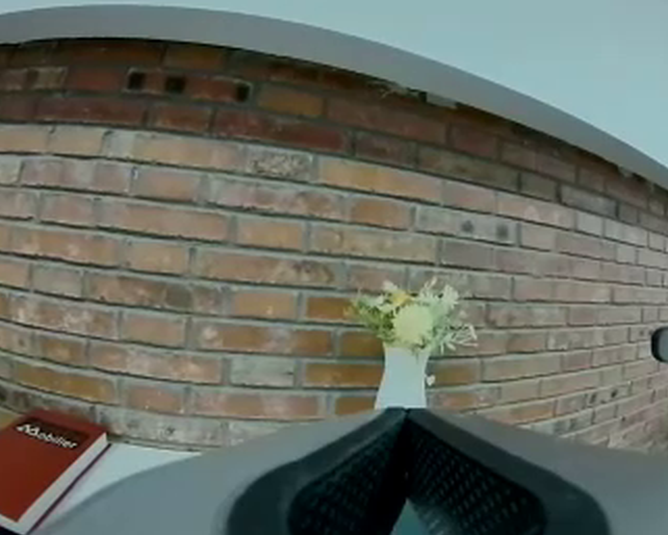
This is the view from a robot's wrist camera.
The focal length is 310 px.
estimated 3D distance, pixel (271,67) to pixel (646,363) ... 1.308 m
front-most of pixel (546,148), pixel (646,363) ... Pixel (546,148)
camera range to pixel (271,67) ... 0.506 m
